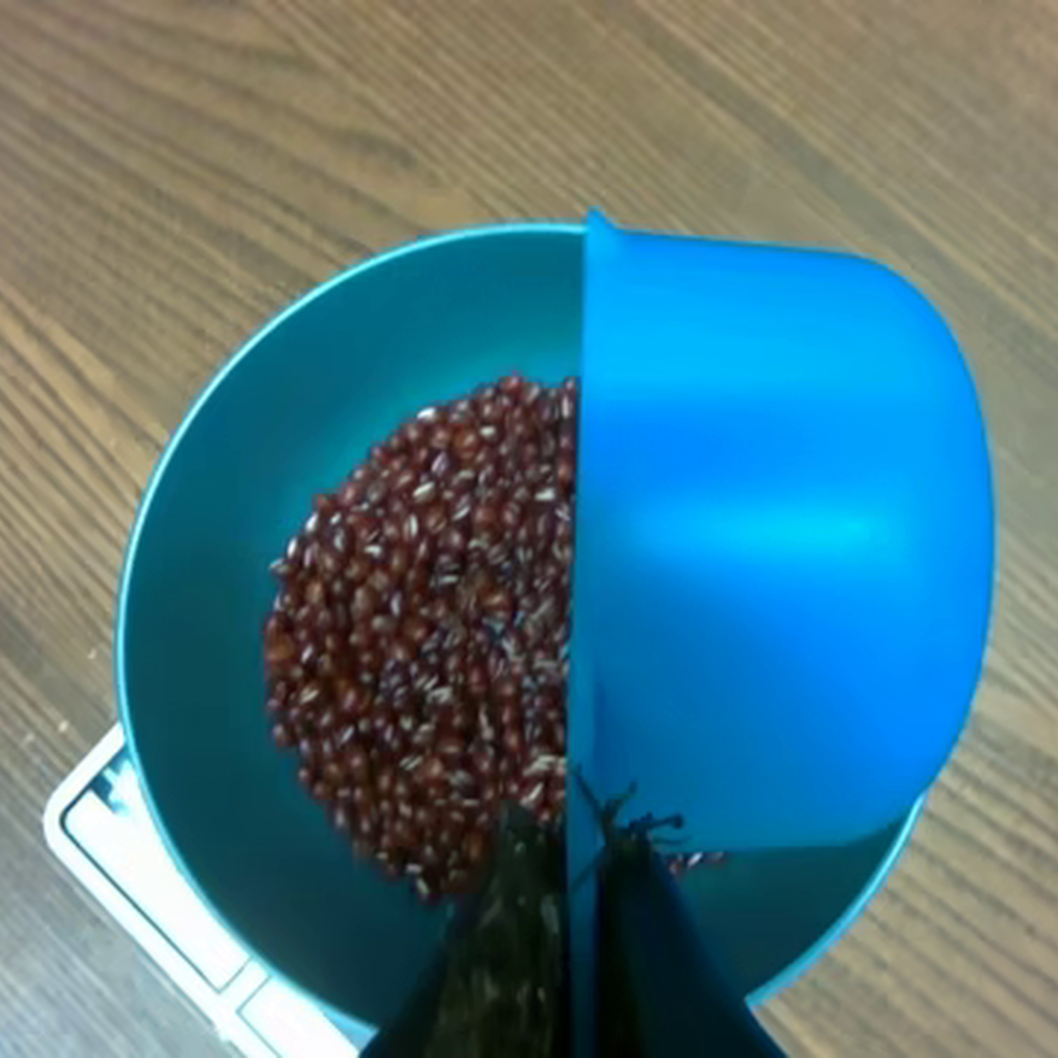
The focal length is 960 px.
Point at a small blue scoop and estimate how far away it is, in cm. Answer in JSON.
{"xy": [786, 459], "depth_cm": 10.0}
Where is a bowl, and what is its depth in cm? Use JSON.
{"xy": [451, 312], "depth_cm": 22.5}
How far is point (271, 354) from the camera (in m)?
0.20
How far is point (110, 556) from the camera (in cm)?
29.3
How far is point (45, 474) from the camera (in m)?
0.30
